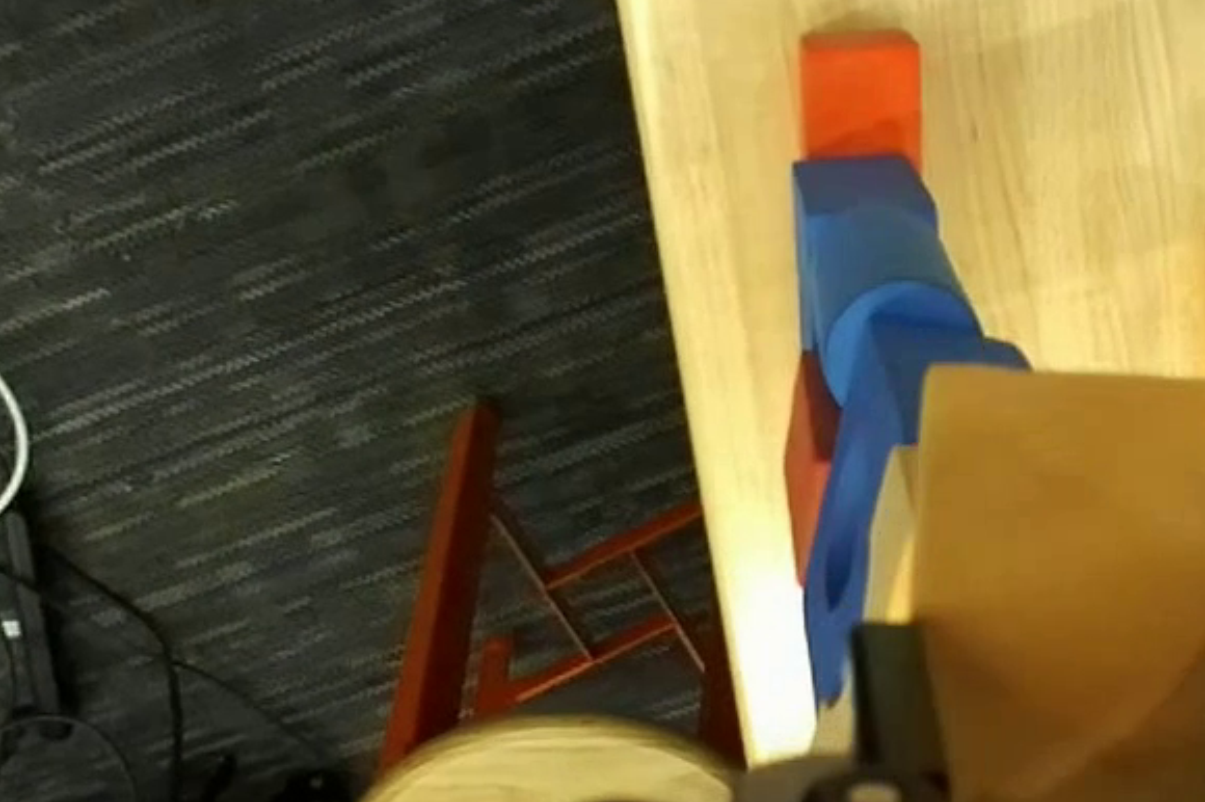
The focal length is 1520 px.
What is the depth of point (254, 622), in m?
1.64
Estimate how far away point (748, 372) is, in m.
0.56
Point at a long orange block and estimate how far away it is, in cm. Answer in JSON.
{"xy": [861, 67], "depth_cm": 47.2}
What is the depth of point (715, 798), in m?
1.02
